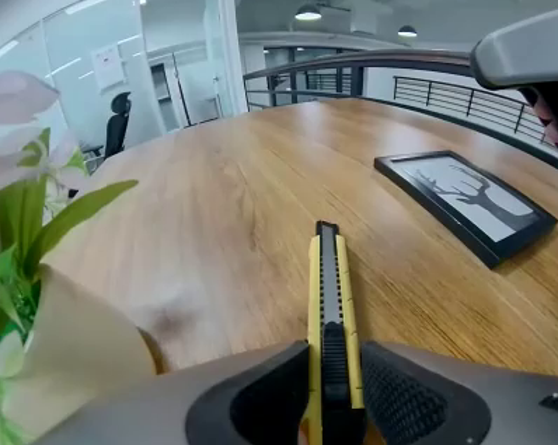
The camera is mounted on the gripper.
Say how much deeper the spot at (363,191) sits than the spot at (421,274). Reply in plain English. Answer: It's 10.0 centimetres deeper.
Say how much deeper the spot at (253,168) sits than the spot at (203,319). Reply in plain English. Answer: It's 18.3 centimetres deeper.
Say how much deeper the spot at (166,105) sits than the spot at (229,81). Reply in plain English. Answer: It's 162.9 centimetres deeper.
